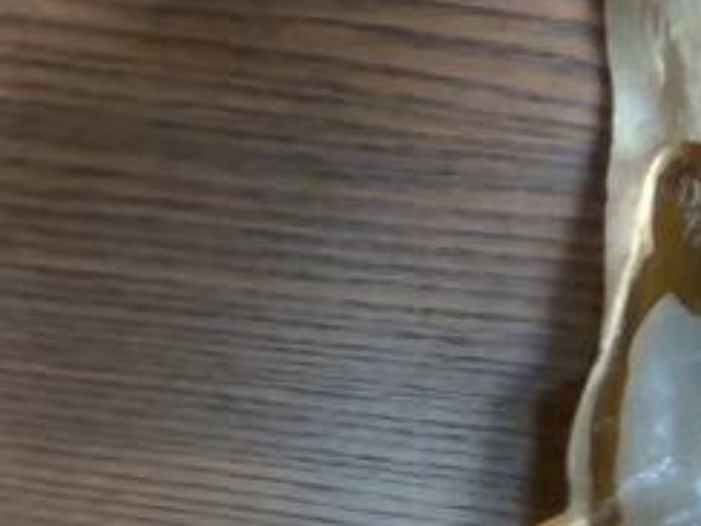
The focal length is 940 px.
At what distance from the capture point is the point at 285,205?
0.504ft

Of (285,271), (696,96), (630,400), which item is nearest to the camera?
(696,96)

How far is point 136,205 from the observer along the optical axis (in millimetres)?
159

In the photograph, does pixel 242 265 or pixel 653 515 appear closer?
pixel 653 515

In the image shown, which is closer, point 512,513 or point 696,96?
point 696,96

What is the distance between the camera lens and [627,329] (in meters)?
0.133

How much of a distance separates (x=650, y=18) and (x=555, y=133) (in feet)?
0.091

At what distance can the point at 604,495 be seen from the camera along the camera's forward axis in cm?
14.1

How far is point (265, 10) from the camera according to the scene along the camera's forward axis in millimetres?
142

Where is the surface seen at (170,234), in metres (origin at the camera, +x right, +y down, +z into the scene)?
(-0.030, -0.005, 0.159)

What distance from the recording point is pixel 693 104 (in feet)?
0.373

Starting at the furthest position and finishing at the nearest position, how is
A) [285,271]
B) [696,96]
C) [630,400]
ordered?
[285,271] → [630,400] → [696,96]

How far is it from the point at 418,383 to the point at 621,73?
63 millimetres

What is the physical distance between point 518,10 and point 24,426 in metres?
0.118

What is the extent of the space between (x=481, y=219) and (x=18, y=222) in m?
0.079

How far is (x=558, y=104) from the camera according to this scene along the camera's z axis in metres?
0.139

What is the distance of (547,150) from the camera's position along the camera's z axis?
0.467 feet

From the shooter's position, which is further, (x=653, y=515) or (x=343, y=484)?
(x=343, y=484)

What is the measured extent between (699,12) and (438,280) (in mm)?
61

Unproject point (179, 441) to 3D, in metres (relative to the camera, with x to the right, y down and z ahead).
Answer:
(-0.031, 0.033, 0.175)

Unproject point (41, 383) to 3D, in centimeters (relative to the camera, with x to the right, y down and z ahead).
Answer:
(-5.7, 2.2, 17.6)

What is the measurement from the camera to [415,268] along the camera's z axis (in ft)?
0.504
